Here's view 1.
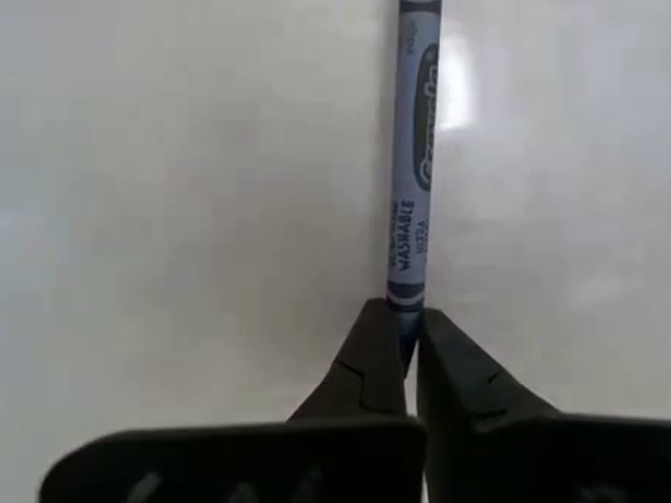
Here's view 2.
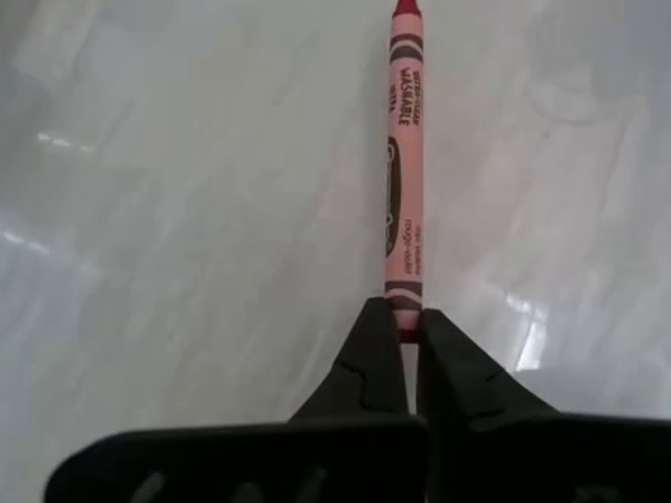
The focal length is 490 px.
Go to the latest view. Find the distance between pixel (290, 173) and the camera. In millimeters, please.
Approximately 141 mm
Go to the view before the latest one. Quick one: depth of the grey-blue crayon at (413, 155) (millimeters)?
Approximately 99 mm
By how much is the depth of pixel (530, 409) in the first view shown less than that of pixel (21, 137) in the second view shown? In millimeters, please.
82 mm
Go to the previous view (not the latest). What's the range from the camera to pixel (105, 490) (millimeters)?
Approximately 39 mm
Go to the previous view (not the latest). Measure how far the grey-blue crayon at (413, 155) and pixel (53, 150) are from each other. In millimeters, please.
Approximately 77 mm
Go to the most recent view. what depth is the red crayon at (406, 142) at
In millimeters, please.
Approximately 112 mm
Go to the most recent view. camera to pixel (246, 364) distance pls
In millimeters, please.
Approximately 130 mm
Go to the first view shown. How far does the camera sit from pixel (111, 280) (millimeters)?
Approximately 112 mm
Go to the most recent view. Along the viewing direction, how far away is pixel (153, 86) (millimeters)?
Approximately 148 mm
